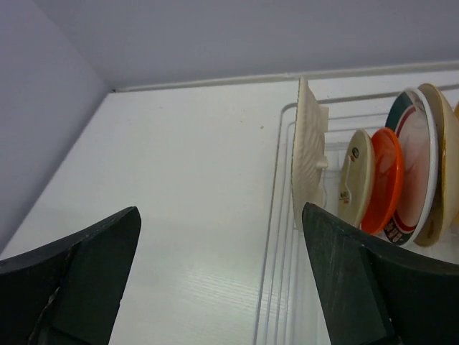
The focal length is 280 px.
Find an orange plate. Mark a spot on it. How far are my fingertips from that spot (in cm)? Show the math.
Where the fingertips would meet: pixel (220, 211), depth: about 14.9 cm
Orange plate: pixel (389, 172), depth: about 33.9 cm
Ahead = object depth - fingertip depth = 33.9 - 14.9 = 19.0 cm
Right of the fingertips: about 19.7 cm
Down from the fingertips: about -2.2 cm
Distance = sqrt(ahead^2 + right^2 + down^2) = sqrt(19.0^2 + 19.7^2 + (-2.2)^2) = 27.5 cm
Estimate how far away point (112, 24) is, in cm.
73.2
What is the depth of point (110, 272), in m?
0.11
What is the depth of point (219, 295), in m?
0.46
